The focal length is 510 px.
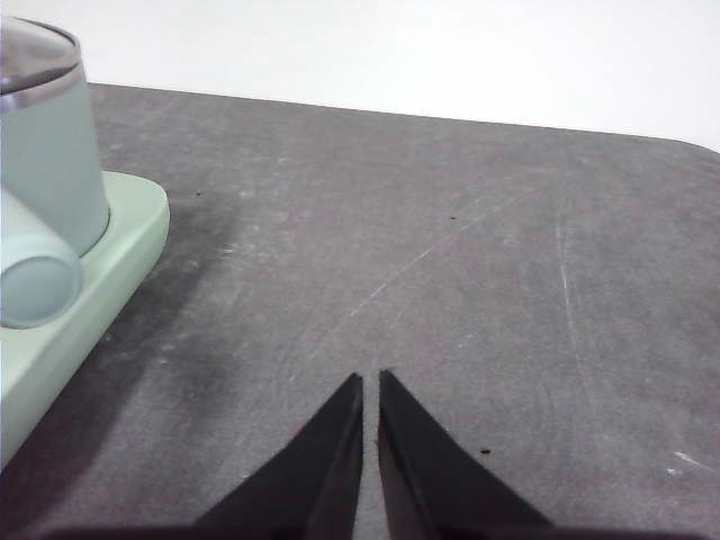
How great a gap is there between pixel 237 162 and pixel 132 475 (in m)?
0.347

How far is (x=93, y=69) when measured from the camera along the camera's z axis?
67.7 centimetres

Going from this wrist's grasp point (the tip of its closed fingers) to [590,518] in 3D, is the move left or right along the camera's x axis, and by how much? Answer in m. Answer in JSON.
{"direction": "right", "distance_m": 0.096}

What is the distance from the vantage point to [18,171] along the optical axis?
0.212m

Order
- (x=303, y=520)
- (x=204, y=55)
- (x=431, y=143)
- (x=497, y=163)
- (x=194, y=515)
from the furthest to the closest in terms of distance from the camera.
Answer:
(x=204, y=55) → (x=431, y=143) → (x=497, y=163) → (x=194, y=515) → (x=303, y=520)

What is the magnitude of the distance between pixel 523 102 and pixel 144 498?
2.083 feet

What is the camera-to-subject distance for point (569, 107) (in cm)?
67.5

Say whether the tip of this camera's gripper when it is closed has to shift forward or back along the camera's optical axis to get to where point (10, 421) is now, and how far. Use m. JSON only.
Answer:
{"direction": "forward", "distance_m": 0.065}

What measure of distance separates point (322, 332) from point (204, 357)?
0.227 ft

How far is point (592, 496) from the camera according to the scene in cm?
23.3

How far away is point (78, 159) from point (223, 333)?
0.392ft

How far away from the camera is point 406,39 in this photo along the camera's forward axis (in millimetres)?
640

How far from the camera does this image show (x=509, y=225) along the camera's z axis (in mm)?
447

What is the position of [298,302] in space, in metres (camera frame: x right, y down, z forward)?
(-0.046, 0.022, 0.332)

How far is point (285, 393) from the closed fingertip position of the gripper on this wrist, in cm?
15.5

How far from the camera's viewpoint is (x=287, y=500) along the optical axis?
0.235ft

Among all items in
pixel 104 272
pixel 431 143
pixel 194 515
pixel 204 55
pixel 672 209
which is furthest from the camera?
pixel 204 55

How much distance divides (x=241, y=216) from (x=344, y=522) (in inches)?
13.85

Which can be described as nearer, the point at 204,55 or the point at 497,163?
the point at 497,163

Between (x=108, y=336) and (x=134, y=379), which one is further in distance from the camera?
(x=108, y=336)

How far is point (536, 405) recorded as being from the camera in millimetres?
276

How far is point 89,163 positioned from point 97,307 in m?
0.074

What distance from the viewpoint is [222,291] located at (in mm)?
334

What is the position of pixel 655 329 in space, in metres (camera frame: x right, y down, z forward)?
(0.192, 0.041, 0.341)

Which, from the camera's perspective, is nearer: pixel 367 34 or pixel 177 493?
pixel 177 493

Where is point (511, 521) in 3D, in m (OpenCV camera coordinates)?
(0.018, 0.033, 0.066)

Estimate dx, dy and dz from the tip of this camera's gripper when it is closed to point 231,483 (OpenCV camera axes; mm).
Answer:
(-61, 64, 100)
